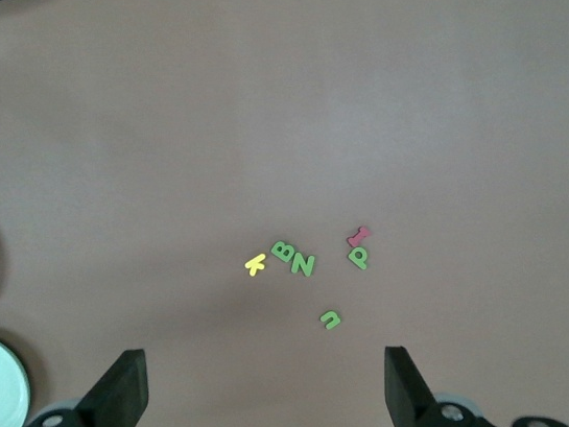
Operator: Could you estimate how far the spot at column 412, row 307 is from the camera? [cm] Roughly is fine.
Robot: Around 60 cm.
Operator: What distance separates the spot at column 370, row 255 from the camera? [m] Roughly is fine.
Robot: Around 0.60 m.
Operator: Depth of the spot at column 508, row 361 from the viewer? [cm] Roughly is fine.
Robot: Around 60 cm.
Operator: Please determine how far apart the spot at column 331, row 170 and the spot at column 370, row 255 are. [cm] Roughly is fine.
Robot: Around 14 cm.
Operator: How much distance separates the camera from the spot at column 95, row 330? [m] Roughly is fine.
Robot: Around 0.63 m.
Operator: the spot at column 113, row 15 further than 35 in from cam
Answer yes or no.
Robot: No.
